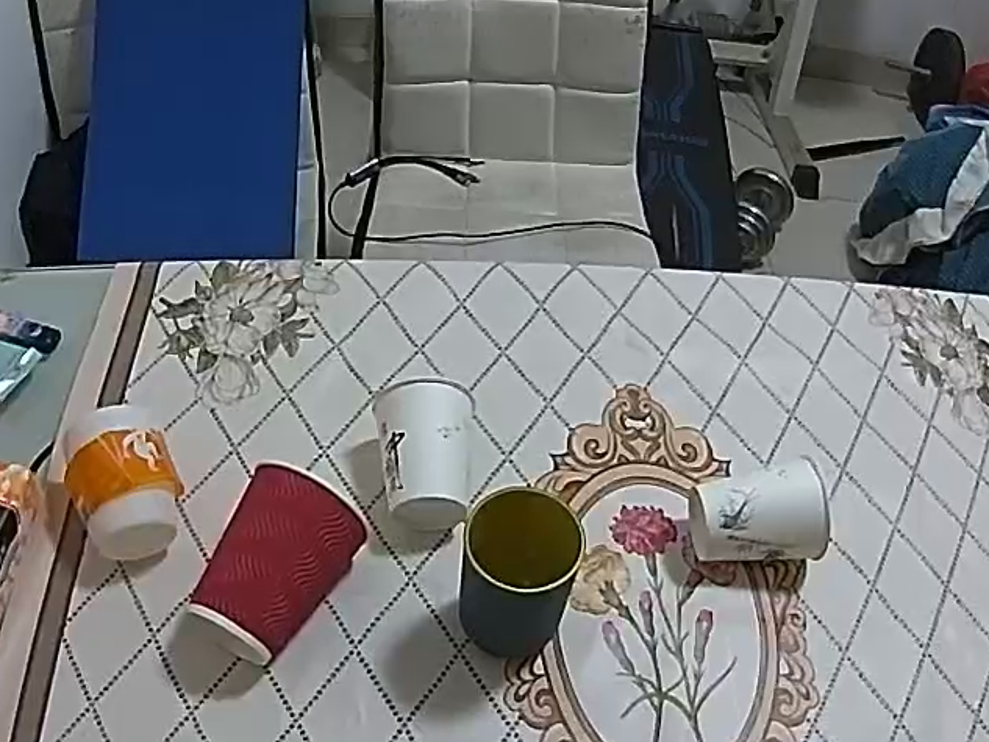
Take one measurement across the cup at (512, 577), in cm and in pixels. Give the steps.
Real size ≈ 10.5 cm
Edges: (491, 652), (539, 489)
Size in the image = √((539 − 491)² + (652 − 489)²) = 170 px
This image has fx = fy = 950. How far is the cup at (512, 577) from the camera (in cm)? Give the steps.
Depth = focal length × real size ÷ size in the image = 950 × 10.5 ÷ 170 = 58.7 cm
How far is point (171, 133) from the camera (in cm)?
127.4
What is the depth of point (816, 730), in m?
0.564
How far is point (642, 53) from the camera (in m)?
1.343
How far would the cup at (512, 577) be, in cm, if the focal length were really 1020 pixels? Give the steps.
Depth = focal length × real size ÷ size in the image = 1020 × 10.5 ÷ 170 = 63.0 cm
